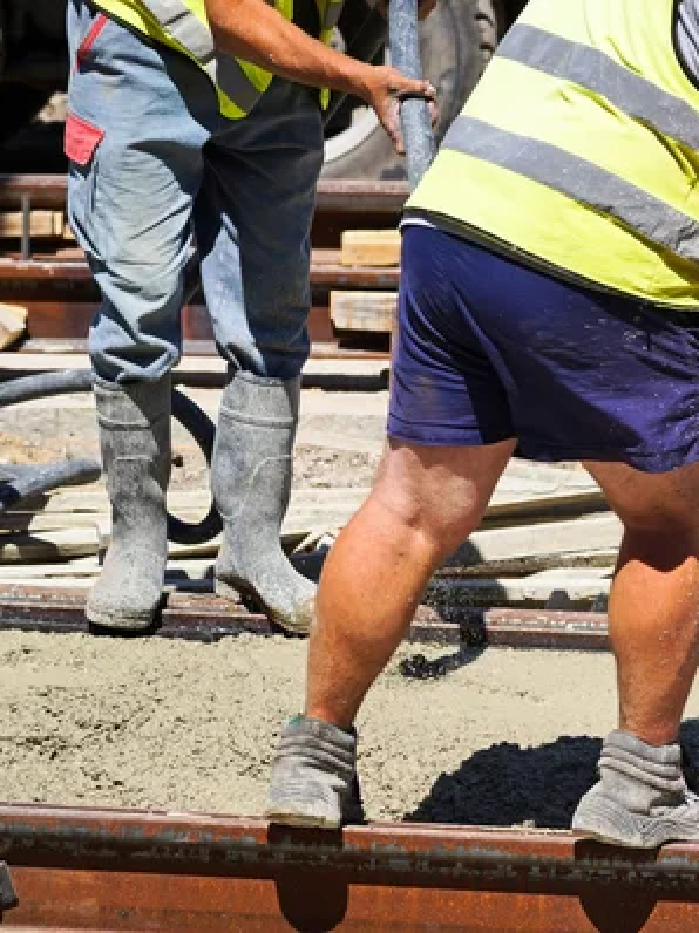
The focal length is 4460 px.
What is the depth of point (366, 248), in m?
16.609
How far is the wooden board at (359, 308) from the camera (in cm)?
1626.6
